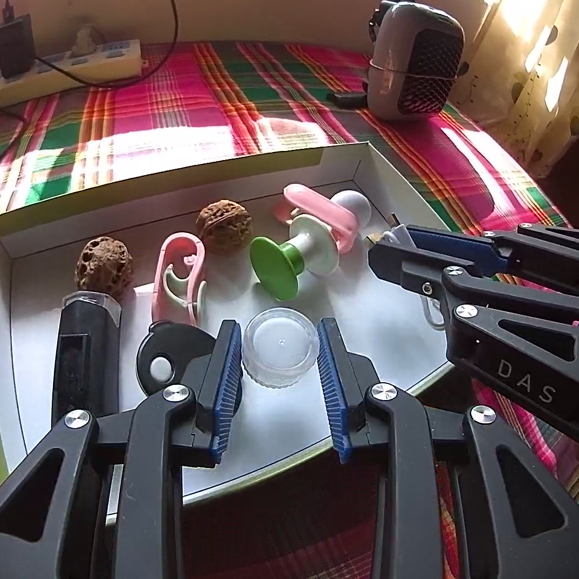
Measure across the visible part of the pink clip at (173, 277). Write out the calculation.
Physical size ≈ 2.3 cm
Edges: (155, 275), (204, 281)
Size in pixels = √((204 - 155)² + (281 - 275)²) = 49 px
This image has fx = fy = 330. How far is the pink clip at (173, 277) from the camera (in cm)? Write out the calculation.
Depth = focal length · physical size / size in pixels = 330 · 2.3 / 49 = 15.5 cm
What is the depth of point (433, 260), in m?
0.126
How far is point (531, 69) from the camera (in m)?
0.474
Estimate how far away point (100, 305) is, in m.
0.124
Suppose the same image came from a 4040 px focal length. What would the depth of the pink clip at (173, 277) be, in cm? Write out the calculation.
Depth = focal length · physical size / size in pixels = 4040 · 2.3 / 49 = 189.6 cm
